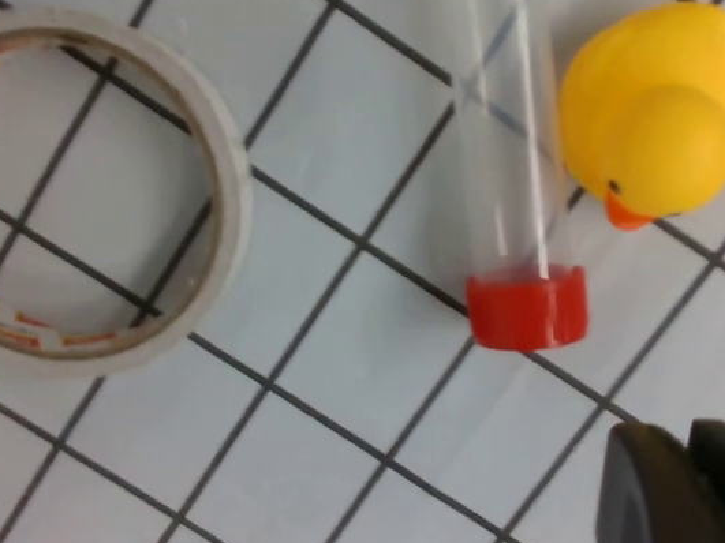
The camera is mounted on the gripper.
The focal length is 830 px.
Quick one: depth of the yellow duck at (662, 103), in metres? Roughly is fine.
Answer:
0.18 m.
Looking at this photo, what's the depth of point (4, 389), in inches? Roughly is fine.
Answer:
9 in.
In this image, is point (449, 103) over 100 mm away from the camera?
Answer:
Yep.
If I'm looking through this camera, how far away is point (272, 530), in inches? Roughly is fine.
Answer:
9 in.
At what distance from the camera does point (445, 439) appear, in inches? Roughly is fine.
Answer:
9 in.
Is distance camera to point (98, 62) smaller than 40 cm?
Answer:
Yep.
